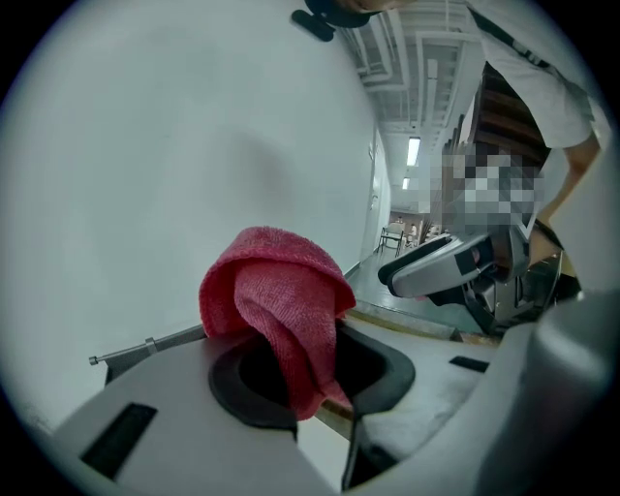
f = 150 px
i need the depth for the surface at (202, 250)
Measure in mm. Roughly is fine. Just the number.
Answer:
333
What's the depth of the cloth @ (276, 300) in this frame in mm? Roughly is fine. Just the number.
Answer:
63
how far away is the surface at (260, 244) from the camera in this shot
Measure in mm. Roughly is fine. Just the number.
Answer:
72
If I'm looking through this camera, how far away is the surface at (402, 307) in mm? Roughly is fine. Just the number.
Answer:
1038
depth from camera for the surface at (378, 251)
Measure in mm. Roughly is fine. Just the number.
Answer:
3401
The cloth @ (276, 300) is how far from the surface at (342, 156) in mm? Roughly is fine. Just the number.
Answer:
1124
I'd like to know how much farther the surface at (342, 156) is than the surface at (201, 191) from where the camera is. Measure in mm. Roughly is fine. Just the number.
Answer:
627
